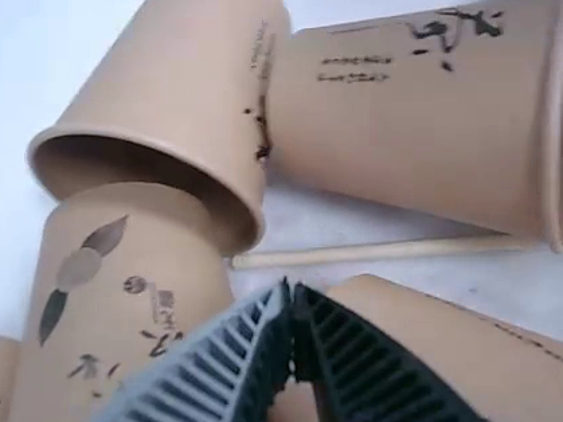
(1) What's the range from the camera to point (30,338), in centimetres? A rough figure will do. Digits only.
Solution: 15
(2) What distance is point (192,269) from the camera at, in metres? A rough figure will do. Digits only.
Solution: 0.16
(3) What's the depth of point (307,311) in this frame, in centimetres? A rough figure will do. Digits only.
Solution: 12
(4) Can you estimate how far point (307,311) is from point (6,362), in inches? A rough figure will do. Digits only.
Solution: 4
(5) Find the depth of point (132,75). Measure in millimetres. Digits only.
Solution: 167
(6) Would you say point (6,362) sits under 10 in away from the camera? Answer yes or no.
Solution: yes
